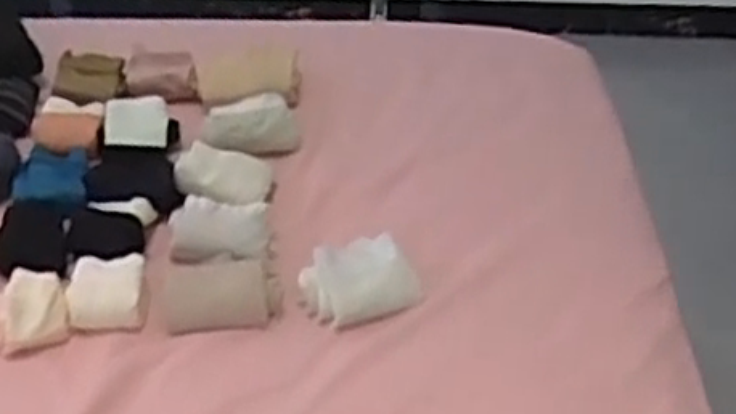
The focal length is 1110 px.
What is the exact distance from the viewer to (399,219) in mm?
1100

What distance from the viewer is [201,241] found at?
1058 millimetres

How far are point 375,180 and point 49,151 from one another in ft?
1.139

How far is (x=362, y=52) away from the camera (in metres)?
1.287

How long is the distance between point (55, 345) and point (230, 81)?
1.243 ft

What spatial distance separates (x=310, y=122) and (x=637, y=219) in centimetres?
34.9

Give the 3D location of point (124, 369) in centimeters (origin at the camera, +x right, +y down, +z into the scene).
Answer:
(-22.0, 14.7, 100.7)

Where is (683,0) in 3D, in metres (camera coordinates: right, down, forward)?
(0.689, -0.453, 2.452)

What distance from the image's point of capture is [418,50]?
4.372 feet

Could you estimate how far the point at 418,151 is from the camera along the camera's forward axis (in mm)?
1184

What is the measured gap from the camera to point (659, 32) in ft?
8.020

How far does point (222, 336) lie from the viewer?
1.004m

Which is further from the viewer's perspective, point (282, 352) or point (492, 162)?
point (492, 162)

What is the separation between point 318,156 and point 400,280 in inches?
7.99

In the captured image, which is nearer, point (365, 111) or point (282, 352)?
point (282, 352)

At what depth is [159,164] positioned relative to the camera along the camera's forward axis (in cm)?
112.8

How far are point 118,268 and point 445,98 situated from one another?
0.431m

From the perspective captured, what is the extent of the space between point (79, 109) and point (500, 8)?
138.8 centimetres

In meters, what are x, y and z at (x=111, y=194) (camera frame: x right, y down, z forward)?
(-0.252, -0.012, 1.080)

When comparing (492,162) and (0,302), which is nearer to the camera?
(0,302)

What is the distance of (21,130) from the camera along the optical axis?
1.178m
